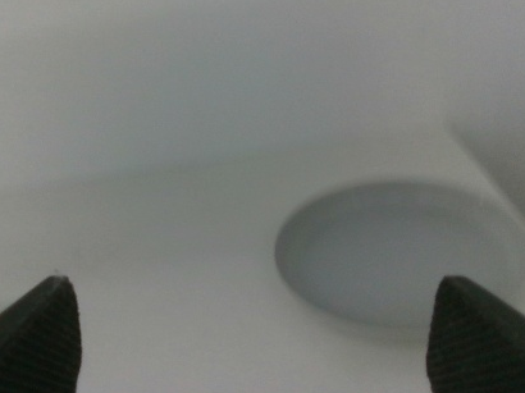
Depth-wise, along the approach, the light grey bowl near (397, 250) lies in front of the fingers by 29.1 cm.
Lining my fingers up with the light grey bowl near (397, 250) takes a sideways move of 12.3 cm to the right.
